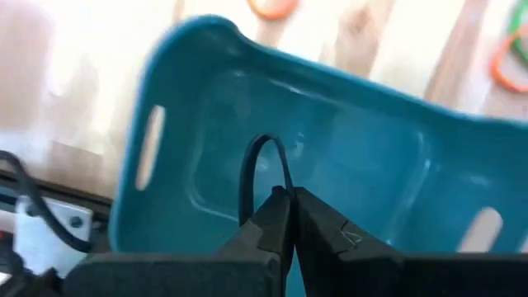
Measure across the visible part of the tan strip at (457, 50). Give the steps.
Physical span: about 2.0 cm
Edges: (446, 46), (471, 55)
Span in the image = sqrt((471 - 446)^2 + (55 - 46)^2) = 27 px
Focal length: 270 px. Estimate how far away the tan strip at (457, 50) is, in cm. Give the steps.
Depth = focal length * physical span / span in the image = 270 * 2.0 / 27 = 20.0 cm
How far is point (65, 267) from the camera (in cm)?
19.5
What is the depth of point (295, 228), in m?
0.091
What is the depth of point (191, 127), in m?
0.189
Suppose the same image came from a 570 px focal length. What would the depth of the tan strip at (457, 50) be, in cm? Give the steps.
Depth = focal length * physical span / span in the image = 570 * 2.0 / 27 = 42.2 cm
